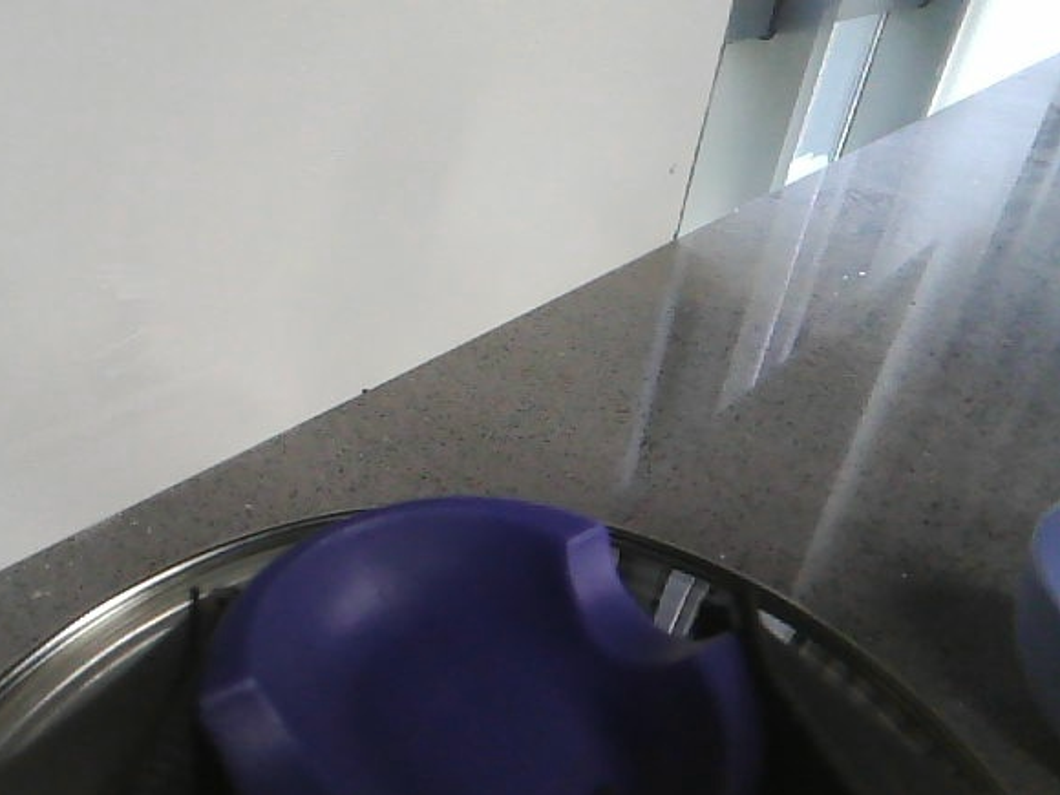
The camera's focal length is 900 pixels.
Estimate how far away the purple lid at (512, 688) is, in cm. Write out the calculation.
Real size ≈ 5.5 cm
Endpoints: (203, 688), (752, 688)
Apparent size = 752 − 203 = 549 px
Distance = focal length × real size ÷ apparent size = 900 × 5.5 ÷ 549 = 9.0 cm
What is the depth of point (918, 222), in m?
0.834
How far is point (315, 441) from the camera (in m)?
0.457
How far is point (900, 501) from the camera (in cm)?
47.3
